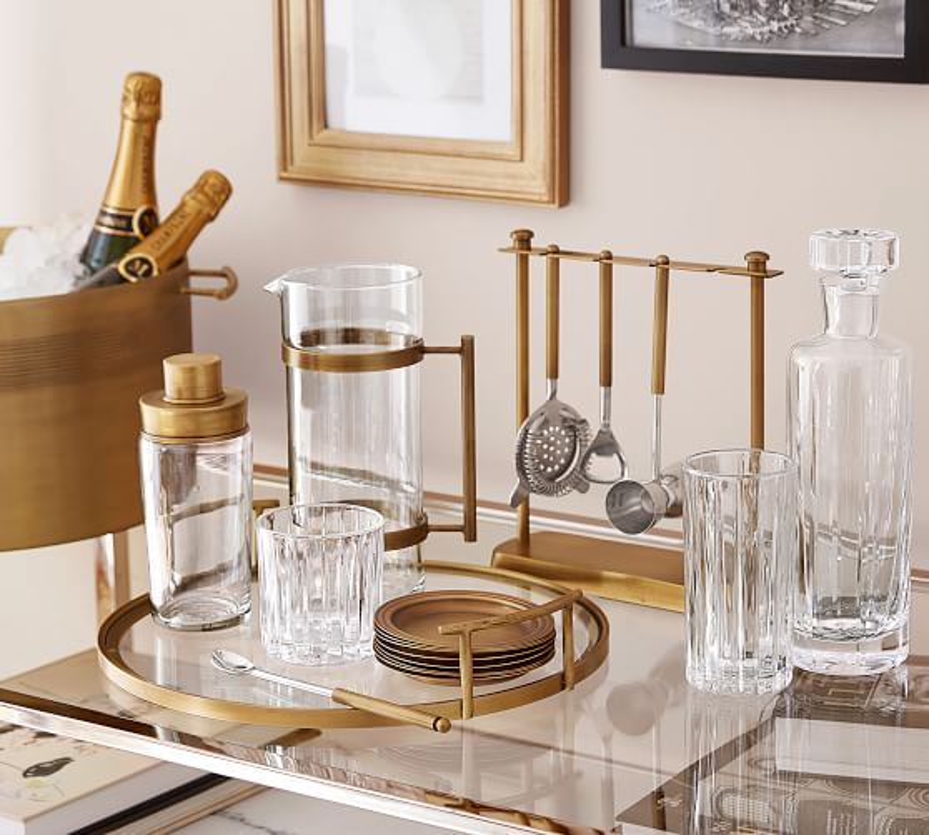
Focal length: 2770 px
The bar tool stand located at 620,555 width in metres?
0.18 m.
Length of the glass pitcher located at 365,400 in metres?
0.23 m.
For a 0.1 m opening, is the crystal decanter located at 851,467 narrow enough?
Yes.
